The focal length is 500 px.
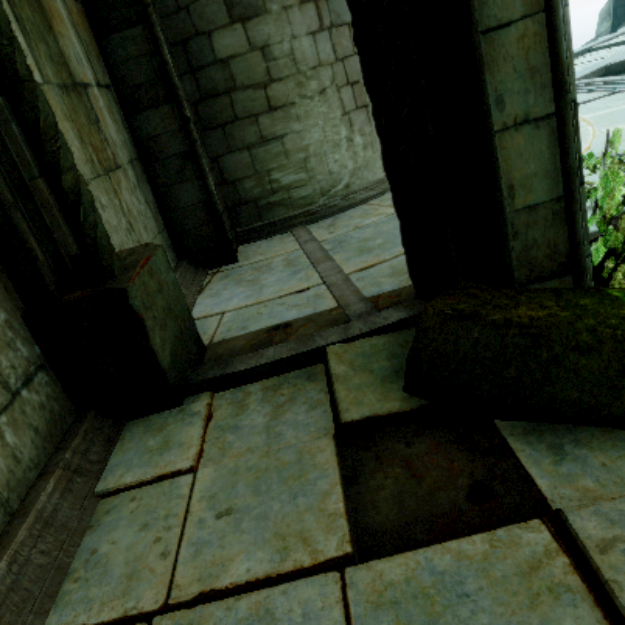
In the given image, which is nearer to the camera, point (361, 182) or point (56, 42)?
point (56, 42)

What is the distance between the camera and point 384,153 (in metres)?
3.17

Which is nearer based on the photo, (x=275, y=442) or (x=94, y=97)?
(x=275, y=442)

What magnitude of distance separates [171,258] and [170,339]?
122 inches

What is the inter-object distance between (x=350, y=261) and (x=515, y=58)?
2.87 meters

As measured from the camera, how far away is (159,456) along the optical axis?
2951 mm

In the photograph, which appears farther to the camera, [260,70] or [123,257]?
[260,70]

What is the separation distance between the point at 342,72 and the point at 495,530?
677 centimetres

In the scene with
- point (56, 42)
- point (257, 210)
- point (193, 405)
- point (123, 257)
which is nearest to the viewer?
point (193, 405)

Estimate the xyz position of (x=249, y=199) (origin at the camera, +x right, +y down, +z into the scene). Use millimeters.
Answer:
(-953, -1698, 7352)

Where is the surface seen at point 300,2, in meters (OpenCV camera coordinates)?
(-0.17, -4.22, 6.58)

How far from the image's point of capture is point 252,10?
638 cm

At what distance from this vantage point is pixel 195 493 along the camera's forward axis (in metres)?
2.58

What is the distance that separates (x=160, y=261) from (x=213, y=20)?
14.1ft

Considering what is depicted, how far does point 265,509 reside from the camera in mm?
2348

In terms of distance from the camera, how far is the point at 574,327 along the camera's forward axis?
7.98 ft

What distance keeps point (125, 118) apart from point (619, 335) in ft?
19.2

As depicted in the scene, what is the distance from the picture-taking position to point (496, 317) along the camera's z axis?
259 centimetres

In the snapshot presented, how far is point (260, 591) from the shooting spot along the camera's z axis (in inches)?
78.5

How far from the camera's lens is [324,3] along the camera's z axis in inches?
266

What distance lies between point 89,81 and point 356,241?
3.44 metres

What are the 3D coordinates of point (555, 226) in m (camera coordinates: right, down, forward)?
(1.49, -0.54, 3.08)

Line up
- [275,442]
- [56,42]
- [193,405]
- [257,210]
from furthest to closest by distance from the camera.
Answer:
[257,210], [56,42], [193,405], [275,442]
